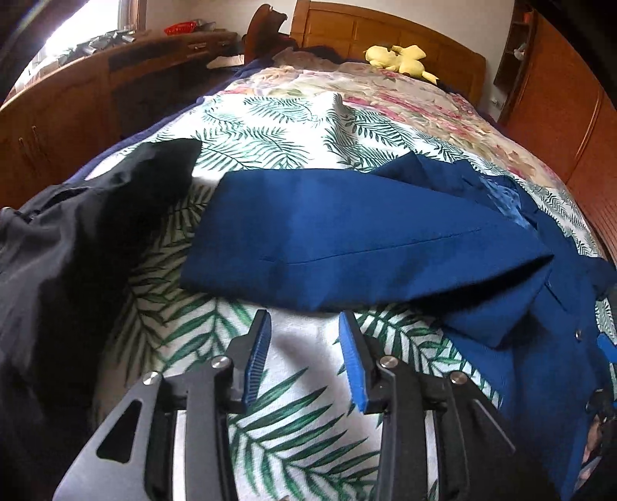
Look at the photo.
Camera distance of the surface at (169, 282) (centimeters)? 12.5 centimeters
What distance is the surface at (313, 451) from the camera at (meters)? 0.084 meters
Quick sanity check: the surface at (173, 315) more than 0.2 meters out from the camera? No
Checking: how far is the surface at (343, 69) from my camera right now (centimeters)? 97.7 centimeters
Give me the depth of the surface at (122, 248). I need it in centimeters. 12.0 centimeters
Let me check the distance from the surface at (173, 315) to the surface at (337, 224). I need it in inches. 4.4 inches
